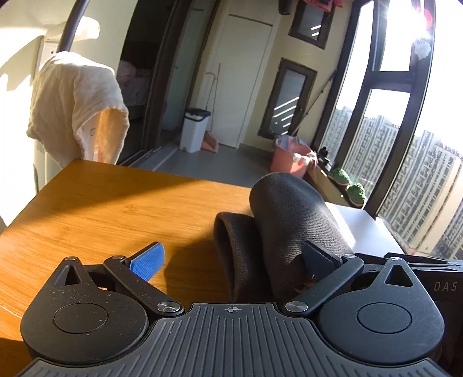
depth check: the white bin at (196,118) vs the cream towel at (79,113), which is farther The white bin.
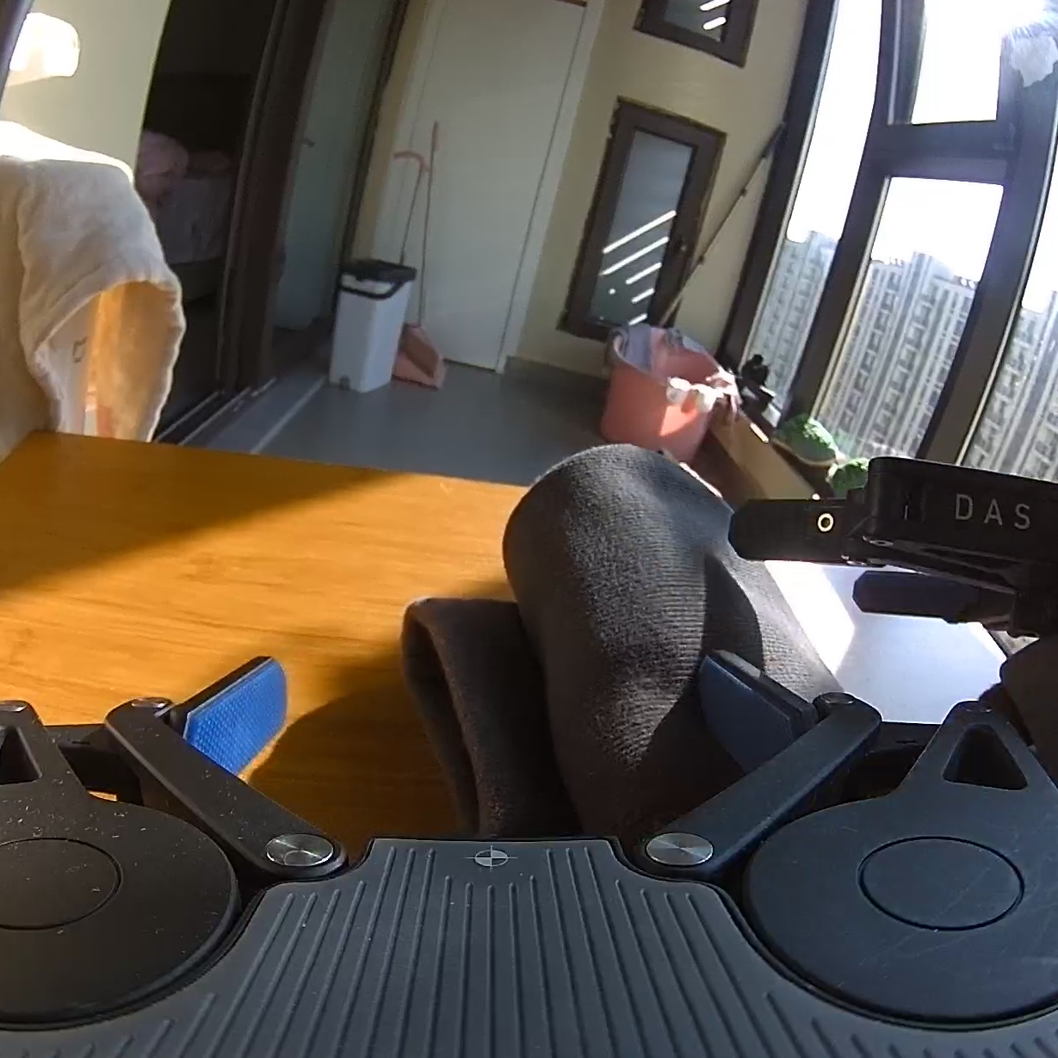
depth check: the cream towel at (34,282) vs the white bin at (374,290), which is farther The white bin.
